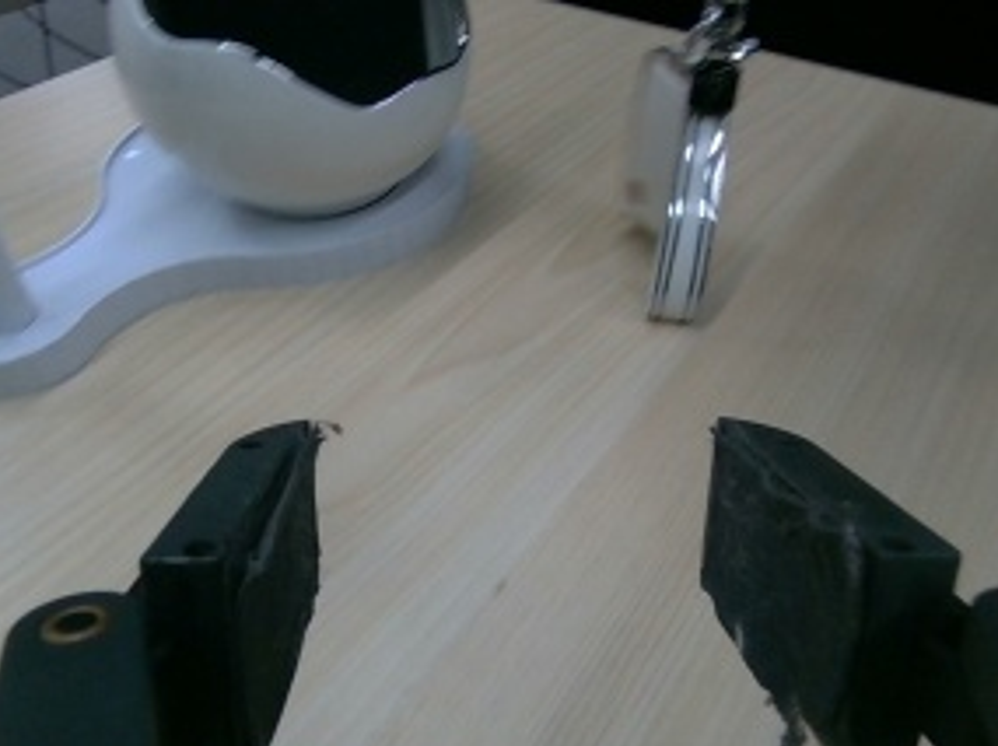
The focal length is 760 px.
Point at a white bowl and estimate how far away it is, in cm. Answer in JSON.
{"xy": [302, 152], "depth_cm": 26.4}
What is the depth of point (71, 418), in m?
0.25
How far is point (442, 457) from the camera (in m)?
0.24
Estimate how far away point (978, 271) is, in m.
0.31
